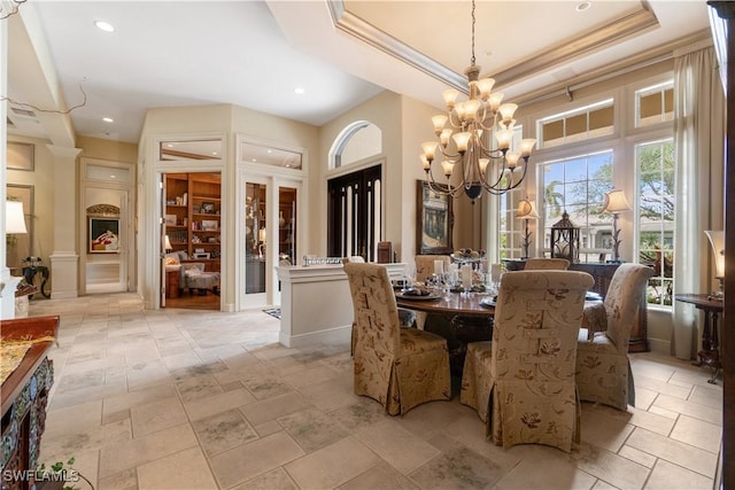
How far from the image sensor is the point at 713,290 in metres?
3.15

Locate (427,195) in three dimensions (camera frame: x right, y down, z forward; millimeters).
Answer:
(868, -711, 4770)

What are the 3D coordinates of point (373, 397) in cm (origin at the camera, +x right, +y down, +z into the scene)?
(5, 111, 240)

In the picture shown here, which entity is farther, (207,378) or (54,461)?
(207,378)

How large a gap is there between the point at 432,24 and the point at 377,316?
3029 mm

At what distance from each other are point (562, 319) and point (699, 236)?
2642 mm

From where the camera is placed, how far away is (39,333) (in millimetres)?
1264

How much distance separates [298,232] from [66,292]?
4970mm

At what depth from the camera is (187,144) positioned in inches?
225

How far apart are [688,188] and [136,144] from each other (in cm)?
976

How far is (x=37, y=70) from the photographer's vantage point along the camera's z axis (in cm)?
363

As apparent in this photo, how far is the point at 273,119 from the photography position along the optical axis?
19.3 feet

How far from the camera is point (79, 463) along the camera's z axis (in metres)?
1.73

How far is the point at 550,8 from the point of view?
3131mm

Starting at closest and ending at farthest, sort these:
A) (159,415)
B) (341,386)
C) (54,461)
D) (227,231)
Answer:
(54,461)
(159,415)
(341,386)
(227,231)

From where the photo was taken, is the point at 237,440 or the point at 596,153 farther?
the point at 596,153

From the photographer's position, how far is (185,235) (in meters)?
8.27

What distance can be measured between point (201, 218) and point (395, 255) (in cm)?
611

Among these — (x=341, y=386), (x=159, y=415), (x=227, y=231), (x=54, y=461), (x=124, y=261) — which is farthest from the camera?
(x=124, y=261)

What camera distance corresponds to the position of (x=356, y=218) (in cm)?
561

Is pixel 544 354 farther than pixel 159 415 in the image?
No

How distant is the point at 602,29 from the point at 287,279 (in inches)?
165

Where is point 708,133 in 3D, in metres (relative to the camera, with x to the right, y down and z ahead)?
(3.21, -1.05, 3.13)
